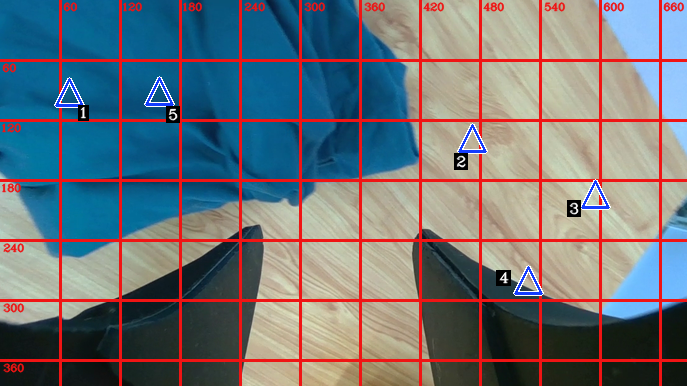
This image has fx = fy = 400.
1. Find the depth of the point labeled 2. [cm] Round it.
around 32 cm
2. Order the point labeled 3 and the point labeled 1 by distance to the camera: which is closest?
the point labeled 1
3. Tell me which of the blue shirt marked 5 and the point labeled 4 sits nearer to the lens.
the blue shirt marked 5
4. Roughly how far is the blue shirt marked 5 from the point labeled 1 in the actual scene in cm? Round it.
around 4 cm
